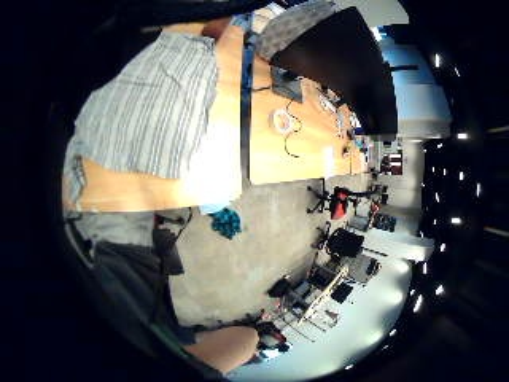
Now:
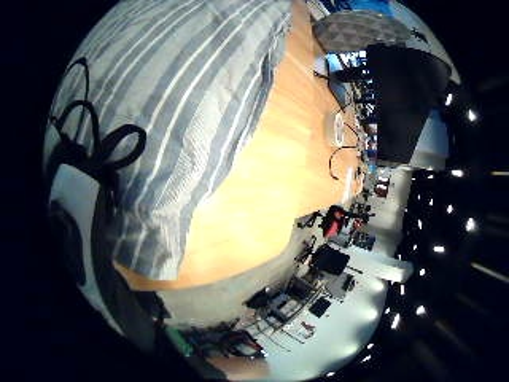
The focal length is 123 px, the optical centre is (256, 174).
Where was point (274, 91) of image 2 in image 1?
[212, 124]
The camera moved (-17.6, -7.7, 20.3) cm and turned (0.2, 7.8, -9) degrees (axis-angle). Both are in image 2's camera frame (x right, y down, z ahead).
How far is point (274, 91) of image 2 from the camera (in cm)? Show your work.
Same point in image 1: (212, 124)
Lens distortion: too large to triangulate
Estimated depth ~ 12.4 cm
